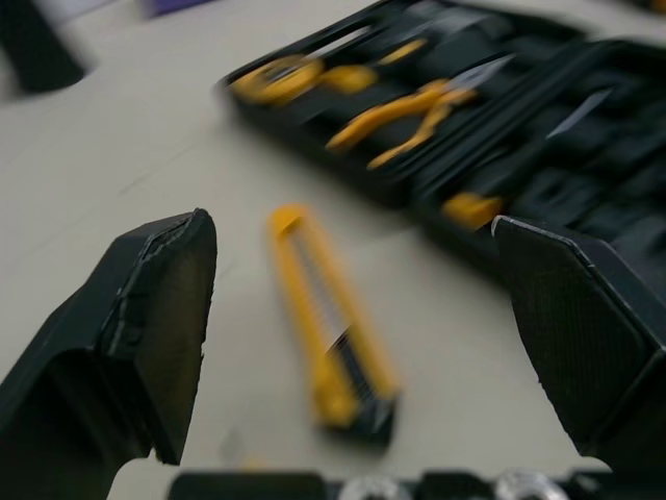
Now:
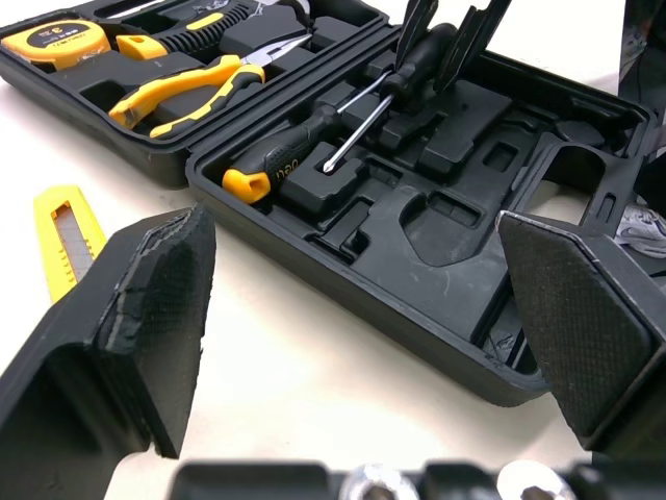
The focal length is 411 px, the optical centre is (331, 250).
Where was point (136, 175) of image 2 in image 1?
[343, 201]
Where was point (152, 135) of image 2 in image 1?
[369, 168]
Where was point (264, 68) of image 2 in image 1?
[468, 93]
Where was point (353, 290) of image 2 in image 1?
hidden
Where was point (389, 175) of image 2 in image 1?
[622, 202]
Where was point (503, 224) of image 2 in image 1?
on the gripper
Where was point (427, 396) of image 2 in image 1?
out of view
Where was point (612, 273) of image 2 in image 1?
on the gripper
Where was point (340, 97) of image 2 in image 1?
[553, 120]
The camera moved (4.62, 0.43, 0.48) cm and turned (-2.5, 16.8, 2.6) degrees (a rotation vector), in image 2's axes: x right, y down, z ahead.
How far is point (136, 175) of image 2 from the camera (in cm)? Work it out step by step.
Match in image 1: (343, 201)
Lens distortion: small
With the camera's turn undone = (343, 201) rotated by (2.5, -16.8, -2.6) degrees = (217, 183)
Parallax in x = 217 - 136 = 81 px
Pixels from centre = 217 - 331 = -114 px
Depth = (focal length · move right - pixels from centre · move ahead) / parallax = (411 · 4.62 - (-114) · 0.48) / 81 = (1898.82 - (-54.72)) / 81 = 1953.54 / 81 = 24.1 cm
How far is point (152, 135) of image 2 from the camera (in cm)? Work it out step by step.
Match in image 1: (369, 168)
Lens distortion: small
With the camera's turn undone = (369, 168) rotated by (2.5, -16.8, -2.6) degrees = (243, 149)
Parallax in x = 243 - 152 = 91 px
Pixels from centre = 243 - 331 = -88 px
Depth = (focal length · move right - pixels from centre · move ahead) / parallax = (411 · 4.62 - (-88) · 0.48) / 91 = (1898.82 - (-42.24)) / 91 = 1941.06 / 91 = 21.3 cm
